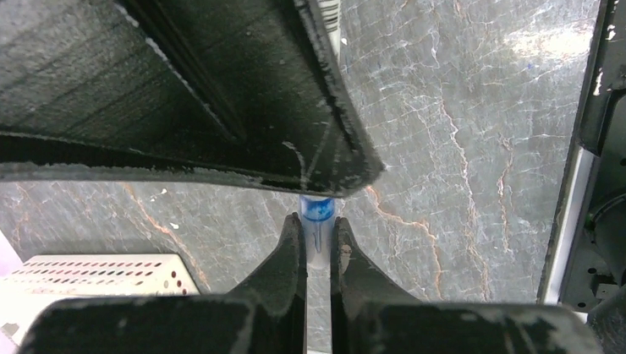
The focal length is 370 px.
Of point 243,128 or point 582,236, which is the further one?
point 582,236

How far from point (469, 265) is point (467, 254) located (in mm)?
13

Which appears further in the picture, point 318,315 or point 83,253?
point 83,253

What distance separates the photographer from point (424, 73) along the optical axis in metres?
0.26

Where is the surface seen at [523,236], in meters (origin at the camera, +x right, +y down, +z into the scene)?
(0.179, 0.051, 0.304)

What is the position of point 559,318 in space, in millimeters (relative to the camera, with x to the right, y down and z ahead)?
(22, 13, 32)

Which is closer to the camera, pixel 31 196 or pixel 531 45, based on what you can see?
pixel 531 45

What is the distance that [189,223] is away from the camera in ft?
1.37

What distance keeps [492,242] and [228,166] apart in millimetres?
303

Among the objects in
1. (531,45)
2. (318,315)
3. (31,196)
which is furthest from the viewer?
(31,196)

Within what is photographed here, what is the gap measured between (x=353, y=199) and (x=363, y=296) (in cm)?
26.4

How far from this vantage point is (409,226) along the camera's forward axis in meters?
0.33

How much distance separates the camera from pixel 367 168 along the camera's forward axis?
0.09 m

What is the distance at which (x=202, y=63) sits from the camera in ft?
0.20

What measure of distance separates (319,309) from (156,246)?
404mm

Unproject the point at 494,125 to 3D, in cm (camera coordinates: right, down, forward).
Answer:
(13.5, -3.8, 26.5)

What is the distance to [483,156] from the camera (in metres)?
0.28

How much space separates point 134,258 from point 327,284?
45.0 centimetres

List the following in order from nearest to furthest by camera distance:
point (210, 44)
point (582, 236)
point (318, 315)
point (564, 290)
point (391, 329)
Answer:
point (391, 329) < point (210, 44) < point (318, 315) < point (582, 236) < point (564, 290)

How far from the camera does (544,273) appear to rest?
0.32 metres

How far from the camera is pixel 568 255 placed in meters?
0.30

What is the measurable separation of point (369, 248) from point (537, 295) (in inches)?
6.30

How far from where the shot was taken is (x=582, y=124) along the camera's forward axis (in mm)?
247
